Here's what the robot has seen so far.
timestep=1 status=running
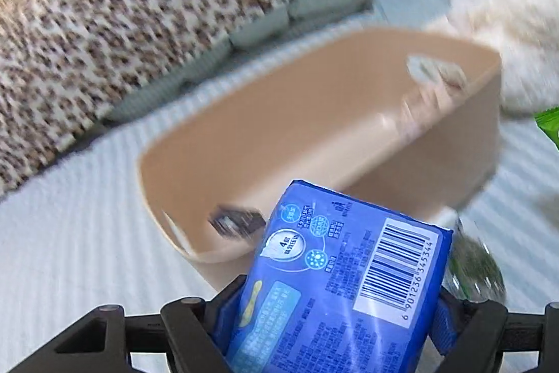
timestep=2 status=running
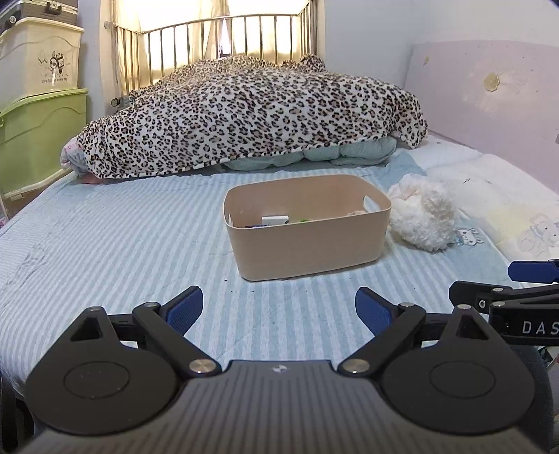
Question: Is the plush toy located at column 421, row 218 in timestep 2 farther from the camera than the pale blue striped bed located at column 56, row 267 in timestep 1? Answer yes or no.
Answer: Yes.

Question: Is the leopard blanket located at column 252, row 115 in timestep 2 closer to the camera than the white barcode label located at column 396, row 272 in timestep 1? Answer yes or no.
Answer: No.

